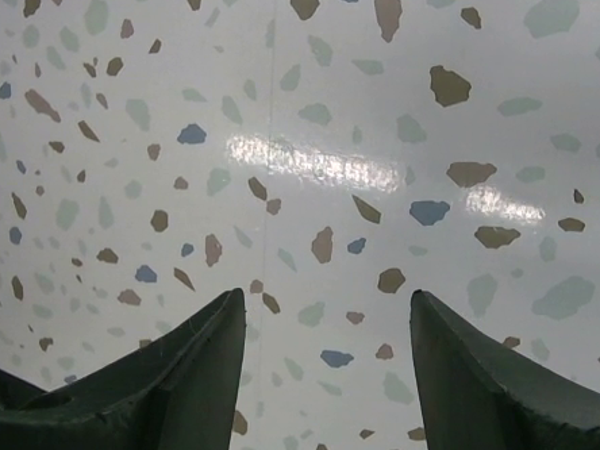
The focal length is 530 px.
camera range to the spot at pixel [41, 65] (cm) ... 33.0
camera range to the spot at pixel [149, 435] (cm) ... 8.2
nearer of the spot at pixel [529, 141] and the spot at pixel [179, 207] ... spot at pixel [529, 141]
